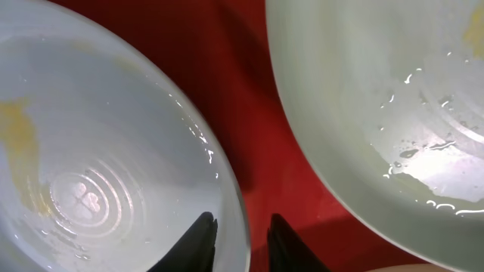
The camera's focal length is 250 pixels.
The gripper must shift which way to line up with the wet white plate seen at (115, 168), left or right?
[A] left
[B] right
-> [A]
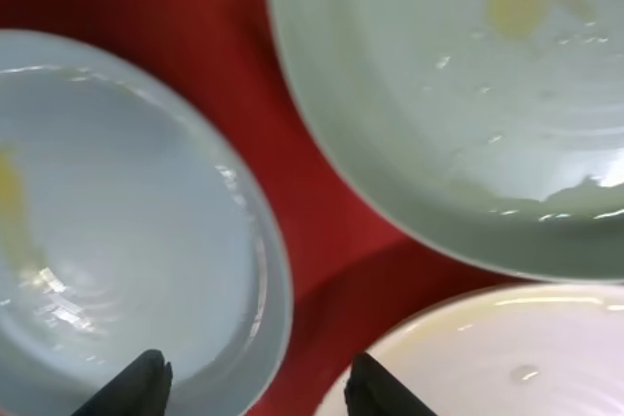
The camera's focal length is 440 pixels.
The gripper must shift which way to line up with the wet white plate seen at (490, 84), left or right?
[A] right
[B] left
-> [A]
